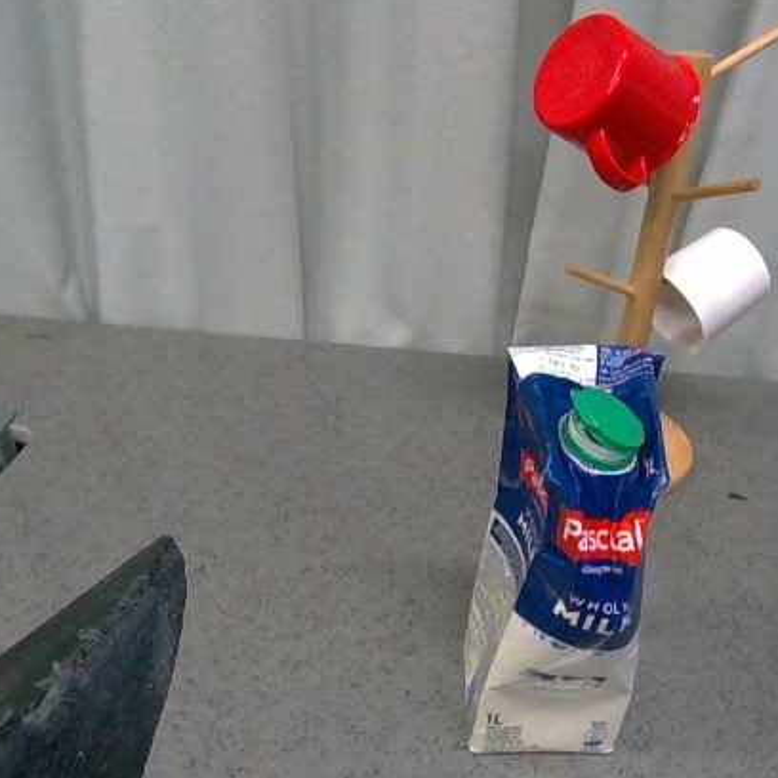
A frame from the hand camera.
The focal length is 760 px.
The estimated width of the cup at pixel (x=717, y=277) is 61mm.
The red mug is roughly 92mm across.
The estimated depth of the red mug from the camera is 397mm.
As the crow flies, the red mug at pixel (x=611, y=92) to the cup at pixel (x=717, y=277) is 178mm.
